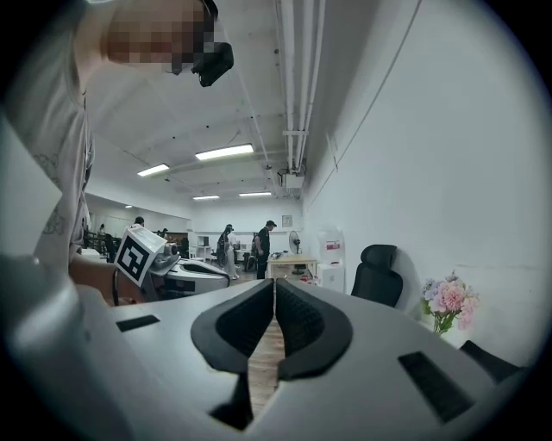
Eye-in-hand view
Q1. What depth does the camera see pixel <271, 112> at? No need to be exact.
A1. approx. 221 cm

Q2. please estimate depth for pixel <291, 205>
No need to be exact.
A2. approx. 503 cm

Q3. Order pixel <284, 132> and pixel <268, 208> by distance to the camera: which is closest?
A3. pixel <284, 132>

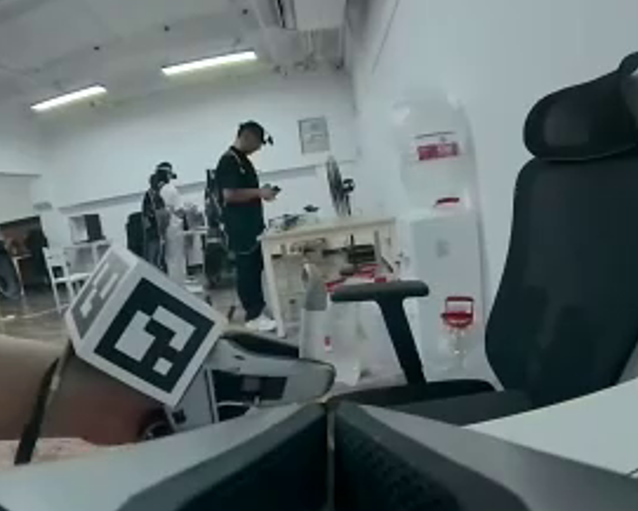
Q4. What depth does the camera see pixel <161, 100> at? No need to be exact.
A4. approx. 460 cm

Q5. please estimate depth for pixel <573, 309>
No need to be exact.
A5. approx. 56 cm

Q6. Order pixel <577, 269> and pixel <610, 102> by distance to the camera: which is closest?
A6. pixel <610, 102>

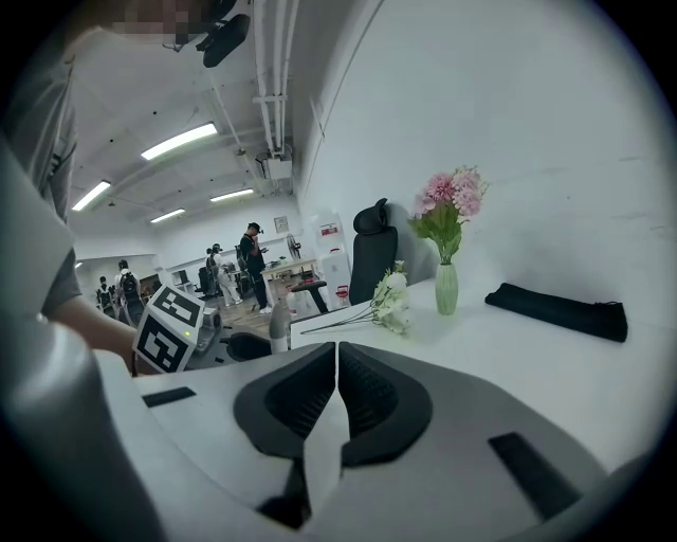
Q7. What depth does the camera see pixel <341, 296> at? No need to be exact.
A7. approx. 152 cm

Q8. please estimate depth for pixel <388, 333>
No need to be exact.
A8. approx. 34 cm

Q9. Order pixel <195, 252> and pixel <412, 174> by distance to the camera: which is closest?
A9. pixel <412, 174>

